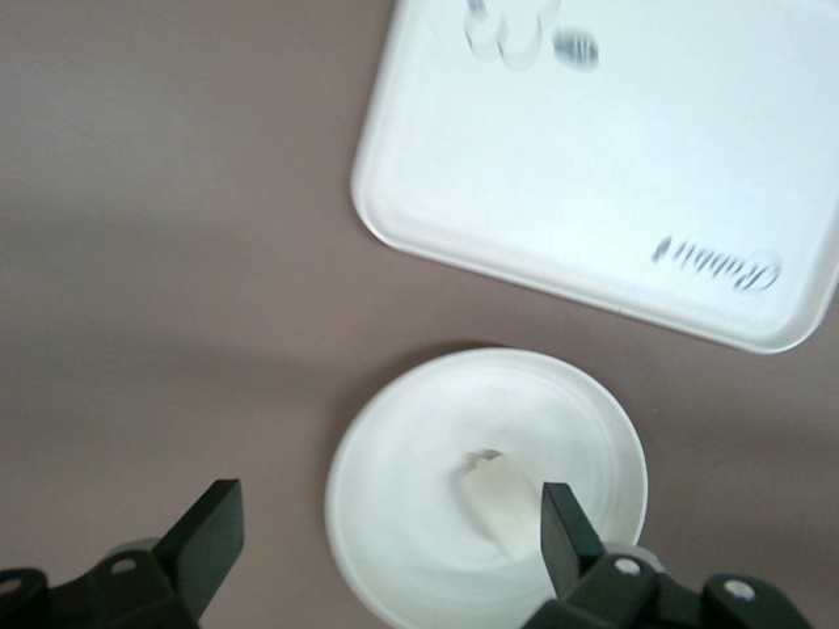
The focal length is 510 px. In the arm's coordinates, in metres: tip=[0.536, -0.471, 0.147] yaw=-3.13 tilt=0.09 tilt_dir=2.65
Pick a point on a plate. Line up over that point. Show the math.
Plate: pixel (408, 524)
Where the gripper would land: (387, 394)
Offset right in the picture ≈ 0.011 m
Offset up in the picture ≈ -0.090 m
Picture right, in the arm's axes = (cos(yaw), sin(yaw)) = (cos(-3.13), sin(-3.13)) = (-1.000, -0.012)
Picture up, in the arm's axes = (-sin(yaw), cos(yaw)) = (0.012, -1.000)
Move = offset right × picture right + offset up × picture up = 0.011 × (-1.000, -0.012) + (-0.090) × (0.012, -1.000) = (-0.012, 0.090) m
Goal = tip + move = (0.536, -0.471) + (-0.012, 0.090) = (0.524, -0.381) m
Length of the move = √((-0.012)² + 0.090²) = 0.091 m
Lined up before moving (within 0.02 m)? 0.091 ≥ 0.02, so no
